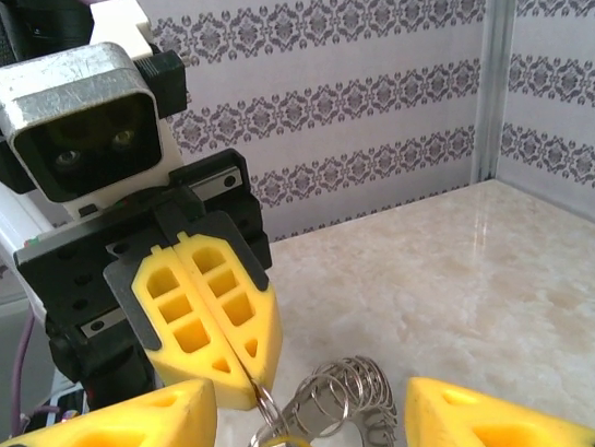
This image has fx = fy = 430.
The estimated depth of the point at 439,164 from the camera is 92 cm.
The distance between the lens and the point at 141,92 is 13 cm.
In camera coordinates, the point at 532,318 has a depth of 52 cm.
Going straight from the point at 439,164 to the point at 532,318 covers 47 cm.
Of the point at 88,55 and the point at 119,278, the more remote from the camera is the point at 119,278.
